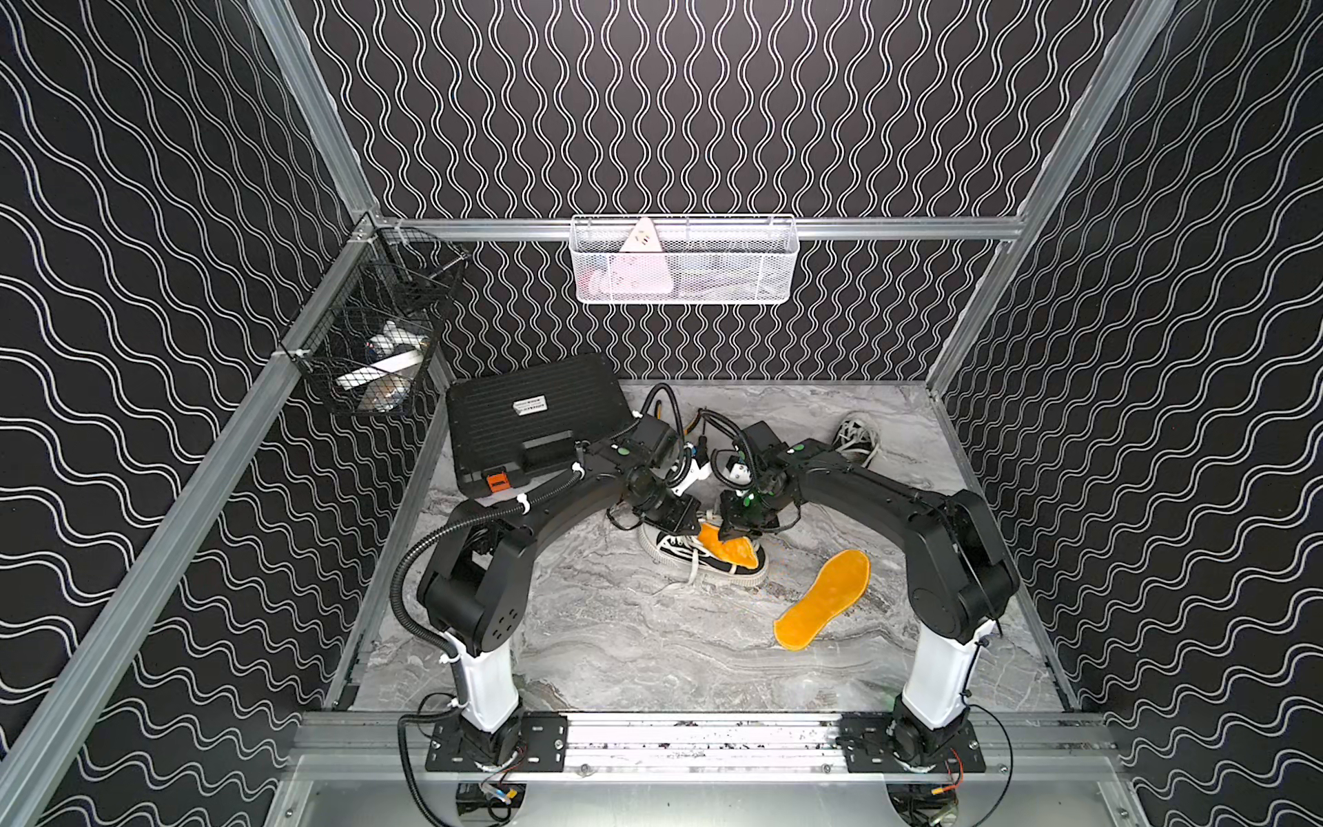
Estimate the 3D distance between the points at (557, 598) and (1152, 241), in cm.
104.1
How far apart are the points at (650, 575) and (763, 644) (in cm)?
22.3
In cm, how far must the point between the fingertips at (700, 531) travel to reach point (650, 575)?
13.5
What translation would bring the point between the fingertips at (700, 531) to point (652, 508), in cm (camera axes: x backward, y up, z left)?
10.2, 5.2, 7.9
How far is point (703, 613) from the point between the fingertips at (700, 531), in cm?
14.4
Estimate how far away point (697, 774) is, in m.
0.748
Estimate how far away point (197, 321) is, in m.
0.599
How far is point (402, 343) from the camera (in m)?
0.916
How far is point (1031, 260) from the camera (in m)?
0.954
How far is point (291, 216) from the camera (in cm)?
76.0
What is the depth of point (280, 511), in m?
0.742
